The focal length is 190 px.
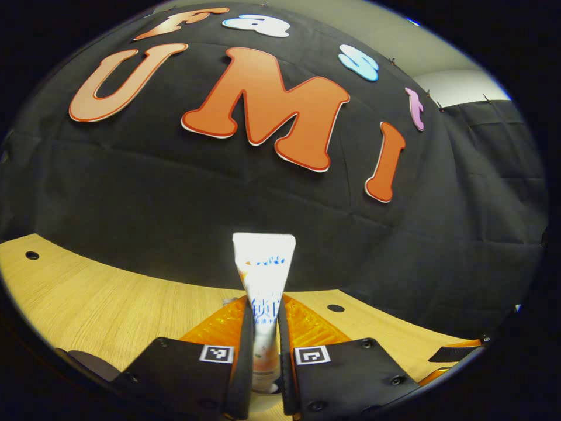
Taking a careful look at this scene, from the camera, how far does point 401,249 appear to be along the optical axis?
27.96 inches

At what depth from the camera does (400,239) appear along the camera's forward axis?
27.47 inches

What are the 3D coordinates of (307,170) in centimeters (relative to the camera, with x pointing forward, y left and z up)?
(46.7, -7.1, 11.7)

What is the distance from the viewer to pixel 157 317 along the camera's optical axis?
24.9 centimetres

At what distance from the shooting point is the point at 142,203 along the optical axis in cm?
33.0

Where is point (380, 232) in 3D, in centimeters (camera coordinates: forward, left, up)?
(64.4, -38.5, -9.3)

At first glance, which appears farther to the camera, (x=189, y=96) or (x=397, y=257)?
(x=397, y=257)

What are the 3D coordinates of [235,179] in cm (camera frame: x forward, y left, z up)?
(40.3, 9.9, 8.0)

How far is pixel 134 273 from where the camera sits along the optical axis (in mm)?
360

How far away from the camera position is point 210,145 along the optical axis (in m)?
0.362

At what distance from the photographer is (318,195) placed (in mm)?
496

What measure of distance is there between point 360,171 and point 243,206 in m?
0.374

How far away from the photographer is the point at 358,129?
19.76 inches

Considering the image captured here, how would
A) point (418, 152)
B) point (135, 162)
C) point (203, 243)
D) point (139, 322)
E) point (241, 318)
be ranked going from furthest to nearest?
point (418, 152), point (203, 243), point (135, 162), point (139, 322), point (241, 318)

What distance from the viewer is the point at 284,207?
46.6 centimetres

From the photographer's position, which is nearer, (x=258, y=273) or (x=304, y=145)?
(x=258, y=273)

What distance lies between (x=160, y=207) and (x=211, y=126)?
0.233 metres

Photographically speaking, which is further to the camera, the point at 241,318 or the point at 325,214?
the point at 325,214

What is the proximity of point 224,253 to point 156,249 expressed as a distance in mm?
170

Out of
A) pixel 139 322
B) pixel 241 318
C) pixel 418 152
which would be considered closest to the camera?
pixel 241 318

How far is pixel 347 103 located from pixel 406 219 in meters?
0.591

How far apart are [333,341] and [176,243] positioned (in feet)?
1.353

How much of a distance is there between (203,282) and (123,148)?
43.1cm
